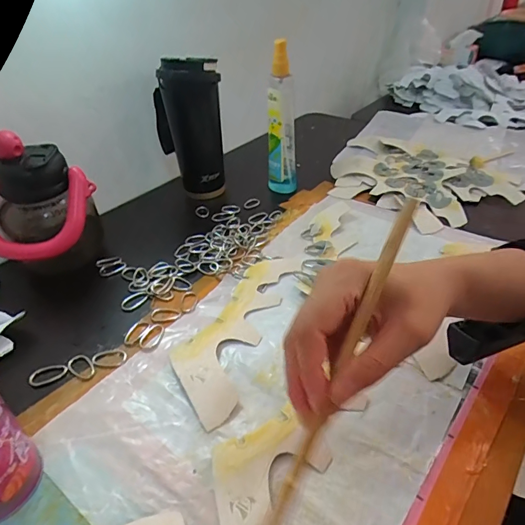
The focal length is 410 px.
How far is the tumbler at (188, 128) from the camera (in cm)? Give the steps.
Opposite edges: (188, 57), (195, 198)
Actual size ~ 21.3 cm
Size in pixels = sqrt((195 - 188)**2 + (198 - 57)**2) = 141 px
Distance = focal length * actual size / size in pixels = 410 * 21.3 / 141 = 61.9 cm
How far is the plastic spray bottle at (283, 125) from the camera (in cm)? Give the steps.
Opposite edges: (282, 38), (281, 194)
Actual size ~ 23.0 cm
Size in pixels = sqrt((282 - 281)**2 + (194 - 38)**2) = 156 px
Distance = focal length * actual size / size in pixels = 410 * 23.0 / 156 = 60.4 cm
